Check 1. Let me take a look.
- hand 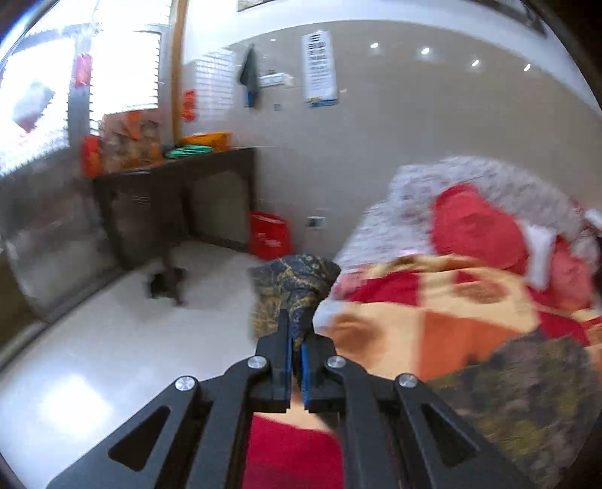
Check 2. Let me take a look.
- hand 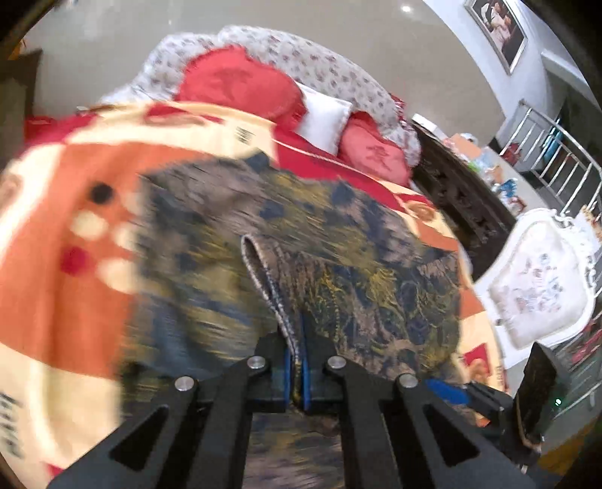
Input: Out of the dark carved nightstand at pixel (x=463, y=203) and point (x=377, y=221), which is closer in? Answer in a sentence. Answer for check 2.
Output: Of the dark carved nightstand at pixel (x=463, y=203) and point (x=377, y=221), the camera is closer to point (x=377, y=221).
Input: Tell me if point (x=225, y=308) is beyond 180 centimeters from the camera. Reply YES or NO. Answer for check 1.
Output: NO
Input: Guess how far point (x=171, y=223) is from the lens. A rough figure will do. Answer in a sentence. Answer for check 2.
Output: Point (x=171, y=223) appears at a camera distance of 19 centimeters.
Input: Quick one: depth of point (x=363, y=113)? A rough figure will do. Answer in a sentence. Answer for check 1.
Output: The distance from the camera to point (x=363, y=113) is 108 centimeters.
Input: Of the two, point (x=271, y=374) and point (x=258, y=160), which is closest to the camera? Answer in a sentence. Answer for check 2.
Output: Of point (x=258, y=160) and point (x=271, y=374), the one nearer the lens is point (x=271, y=374).
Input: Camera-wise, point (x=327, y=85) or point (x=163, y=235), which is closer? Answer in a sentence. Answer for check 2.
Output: In the comparison between point (x=327, y=85) and point (x=163, y=235), the closer to the camera is point (x=163, y=235).
